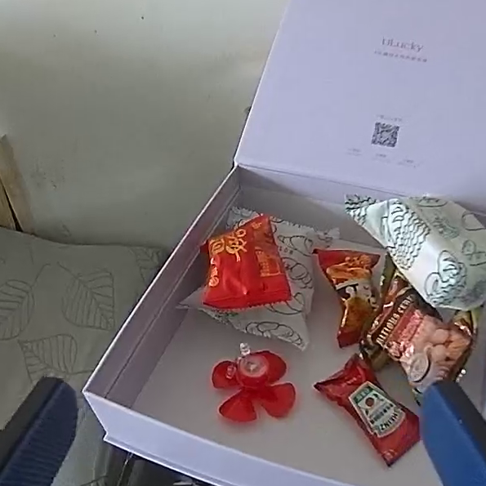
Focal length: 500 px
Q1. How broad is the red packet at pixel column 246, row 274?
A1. 4.7cm

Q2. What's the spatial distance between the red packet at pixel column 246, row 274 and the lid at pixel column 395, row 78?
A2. 20.9cm

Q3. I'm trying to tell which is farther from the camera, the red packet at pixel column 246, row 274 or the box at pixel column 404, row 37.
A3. the box

